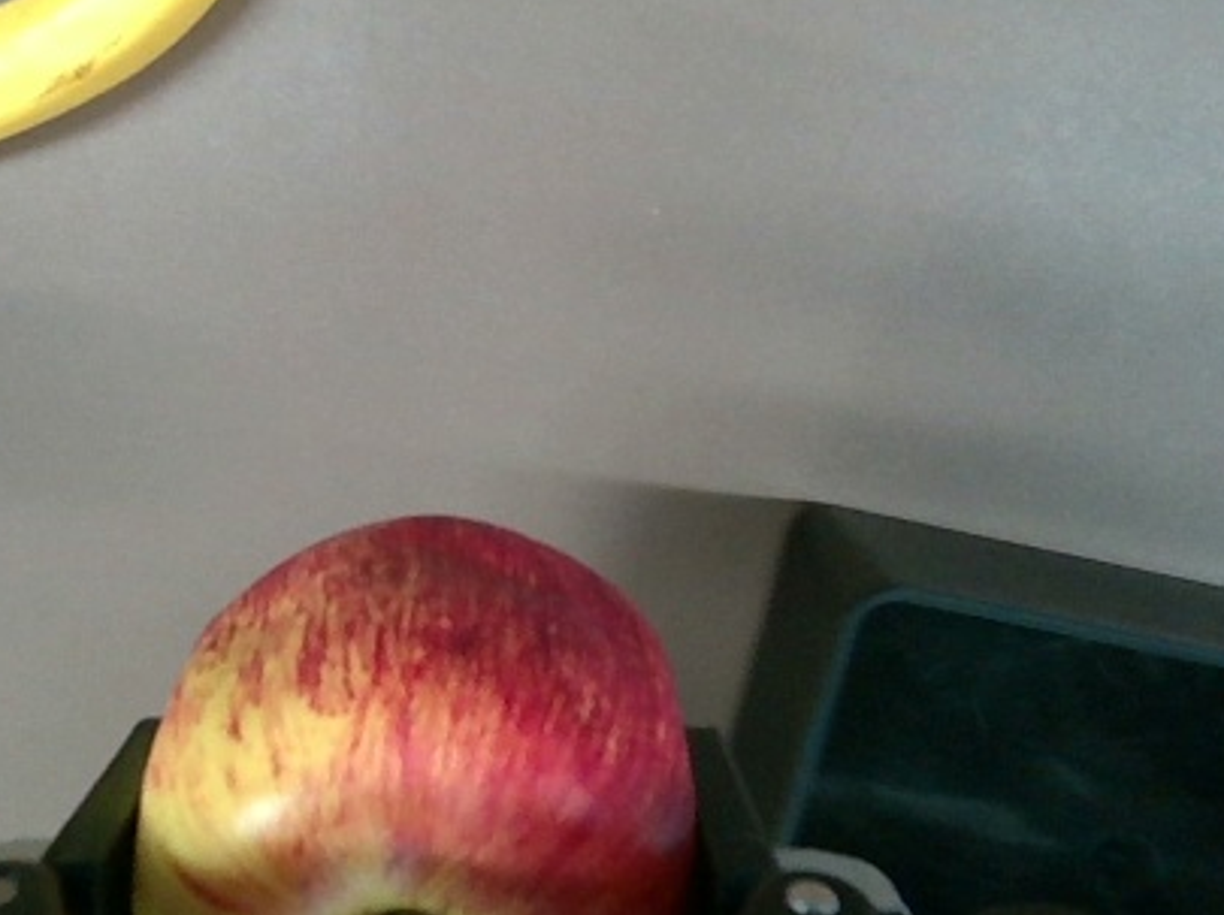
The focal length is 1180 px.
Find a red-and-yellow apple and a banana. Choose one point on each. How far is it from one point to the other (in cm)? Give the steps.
Red-and-yellow apple: pixel (415, 828), depth ≈ 11.6 cm
Banana: pixel (4, 70), depth ≈ 35.0 cm
Offset in the image plane ≈ 19.6 cm
Depth offset = 35.0 - 11.6 = 23.4 cm
Total distance = √(offset in the image plane² + depth offset²) = √(19.6² + 23.4²) = 30.5 cm
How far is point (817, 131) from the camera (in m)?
0.382
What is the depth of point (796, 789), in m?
0.324
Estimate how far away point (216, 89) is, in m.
0.385
